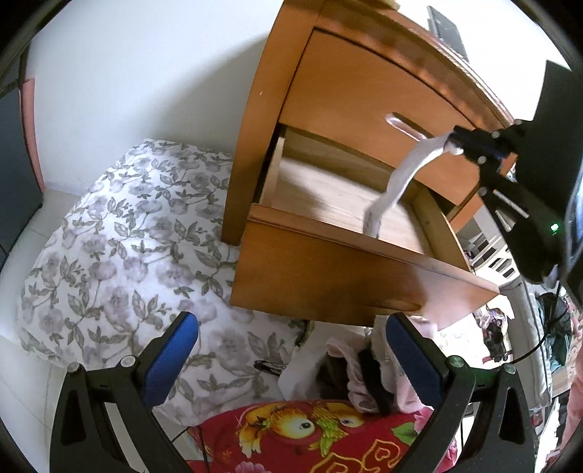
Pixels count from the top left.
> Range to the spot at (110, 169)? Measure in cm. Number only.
47.1
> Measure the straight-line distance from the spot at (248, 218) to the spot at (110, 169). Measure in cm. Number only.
63.8
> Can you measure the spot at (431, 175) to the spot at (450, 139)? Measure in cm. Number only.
20.9
